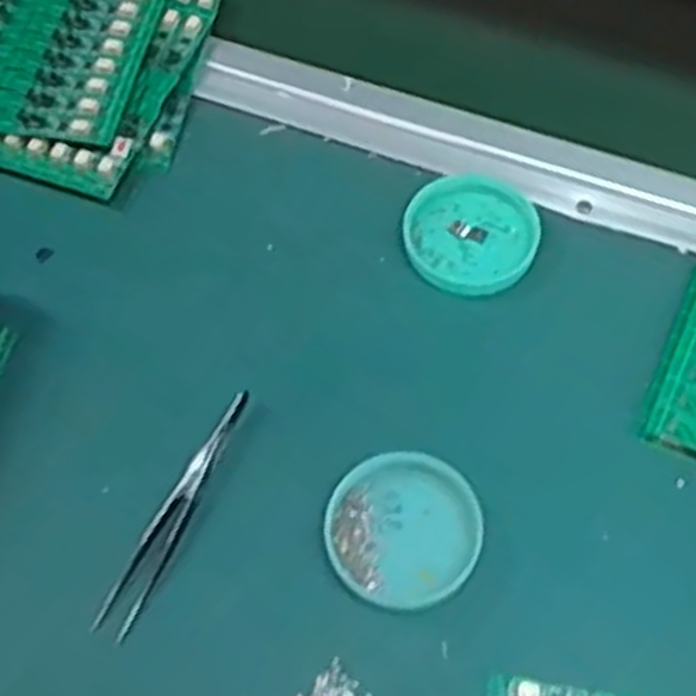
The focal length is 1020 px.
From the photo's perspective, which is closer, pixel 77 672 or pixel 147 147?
pixel 77 672

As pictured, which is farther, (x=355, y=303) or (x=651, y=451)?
(x=355, y=303)

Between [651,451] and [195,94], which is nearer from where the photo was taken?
[651,451]

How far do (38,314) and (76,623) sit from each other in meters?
0.158

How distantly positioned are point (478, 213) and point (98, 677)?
0.923 feet

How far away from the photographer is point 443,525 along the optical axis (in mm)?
442

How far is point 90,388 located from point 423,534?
6.92 inches

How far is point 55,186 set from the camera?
21.44 inches

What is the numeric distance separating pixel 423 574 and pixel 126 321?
19.4 cm

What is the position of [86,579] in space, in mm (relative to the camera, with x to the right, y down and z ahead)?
(-112, 98, 445)

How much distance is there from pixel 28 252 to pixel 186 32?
0.522 feet

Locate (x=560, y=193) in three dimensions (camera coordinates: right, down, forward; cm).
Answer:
(11.3, -8.2, 53.5)

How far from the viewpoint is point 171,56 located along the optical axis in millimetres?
577

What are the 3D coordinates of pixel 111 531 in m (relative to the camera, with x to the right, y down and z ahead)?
(-0.103, 0.079, 0.453)

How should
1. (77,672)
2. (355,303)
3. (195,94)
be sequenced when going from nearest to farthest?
(77,672), (355,303), (195,94)

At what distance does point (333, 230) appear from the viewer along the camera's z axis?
1.744ft

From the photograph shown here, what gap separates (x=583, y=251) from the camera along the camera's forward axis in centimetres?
51.2

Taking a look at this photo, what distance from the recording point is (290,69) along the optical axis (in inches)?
22.97

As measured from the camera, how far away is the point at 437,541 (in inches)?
17.26

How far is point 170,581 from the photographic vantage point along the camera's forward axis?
440 millimetres

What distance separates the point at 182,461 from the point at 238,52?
0.869 feet

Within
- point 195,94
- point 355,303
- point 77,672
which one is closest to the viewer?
point 77,672

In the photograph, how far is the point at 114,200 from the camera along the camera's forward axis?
1.778 feet
